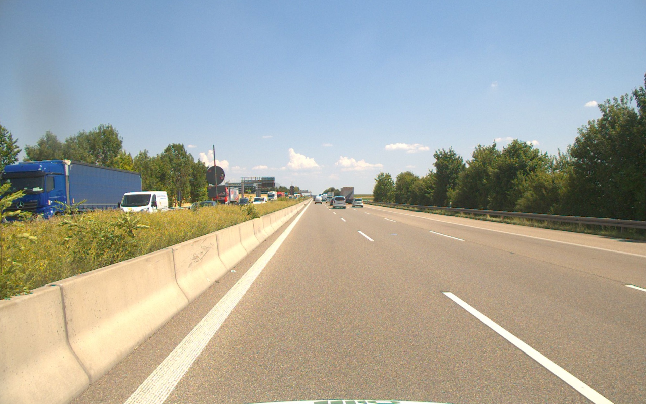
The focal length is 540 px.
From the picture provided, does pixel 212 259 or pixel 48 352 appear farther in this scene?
pixel 212 259

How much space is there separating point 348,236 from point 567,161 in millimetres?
25124

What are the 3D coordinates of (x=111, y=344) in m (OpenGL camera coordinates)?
(-2.01, -1.29, -5.05)

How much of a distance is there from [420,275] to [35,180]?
90.7 feet

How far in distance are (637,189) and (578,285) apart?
821 inches

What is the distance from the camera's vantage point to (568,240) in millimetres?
21262

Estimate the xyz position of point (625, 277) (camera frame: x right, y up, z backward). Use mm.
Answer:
(6033, -1520, -11038)

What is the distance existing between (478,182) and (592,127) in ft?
66.5

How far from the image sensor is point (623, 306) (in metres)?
8.02

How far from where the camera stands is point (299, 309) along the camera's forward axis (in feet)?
24.9

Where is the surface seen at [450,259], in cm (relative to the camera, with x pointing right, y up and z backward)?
(317, -150, -1415)

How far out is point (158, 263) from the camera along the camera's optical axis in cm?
708

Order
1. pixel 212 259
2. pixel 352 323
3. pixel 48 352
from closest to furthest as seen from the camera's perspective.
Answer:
pixel 48 352
pixel 352 323
pixel 212 259

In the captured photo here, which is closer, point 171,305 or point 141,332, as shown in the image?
point 141,332

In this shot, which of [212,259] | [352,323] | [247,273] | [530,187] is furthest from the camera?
[530,187]

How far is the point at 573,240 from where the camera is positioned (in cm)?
2128

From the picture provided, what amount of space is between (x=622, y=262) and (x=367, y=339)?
10.6m

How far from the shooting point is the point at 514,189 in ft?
152

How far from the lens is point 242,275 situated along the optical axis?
11000 millimetres

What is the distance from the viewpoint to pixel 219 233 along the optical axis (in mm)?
11667

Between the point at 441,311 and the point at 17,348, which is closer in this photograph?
the point at 17,348

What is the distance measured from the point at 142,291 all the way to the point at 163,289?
811 millimetres

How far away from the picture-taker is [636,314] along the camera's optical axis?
7433mm
